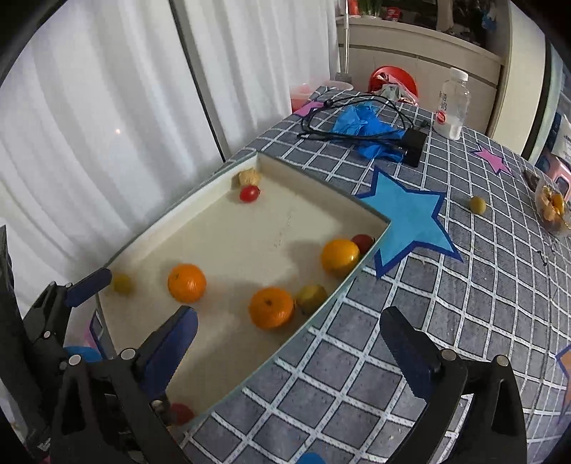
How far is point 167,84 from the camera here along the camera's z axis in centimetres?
40.6

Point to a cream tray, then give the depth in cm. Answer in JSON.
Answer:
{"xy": [199, 203], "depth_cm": 26.9}

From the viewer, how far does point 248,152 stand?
34.3 centimetres

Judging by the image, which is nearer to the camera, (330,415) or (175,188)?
(330,415)

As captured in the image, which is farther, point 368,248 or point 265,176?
point 265,176

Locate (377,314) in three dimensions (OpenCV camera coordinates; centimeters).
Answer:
(8.0, 6.3, 18.0)

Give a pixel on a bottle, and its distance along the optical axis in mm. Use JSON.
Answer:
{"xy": [452, 105], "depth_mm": 281}

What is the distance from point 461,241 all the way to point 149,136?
694mm

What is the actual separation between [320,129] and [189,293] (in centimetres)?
35.1

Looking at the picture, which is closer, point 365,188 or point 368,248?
point 368,248

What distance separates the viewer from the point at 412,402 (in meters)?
0.13

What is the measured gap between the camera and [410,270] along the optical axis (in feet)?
0.65

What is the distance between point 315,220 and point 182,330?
187 millimetres

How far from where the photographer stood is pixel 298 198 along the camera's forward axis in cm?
26.6

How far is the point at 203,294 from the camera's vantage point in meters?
0.21

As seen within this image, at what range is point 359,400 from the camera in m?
0.14

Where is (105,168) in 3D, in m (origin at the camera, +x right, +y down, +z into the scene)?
(-0.460, -0.190, 0.388)

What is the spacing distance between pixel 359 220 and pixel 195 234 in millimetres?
192

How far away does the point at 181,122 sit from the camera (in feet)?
1.67

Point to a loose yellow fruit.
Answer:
(477, 205)
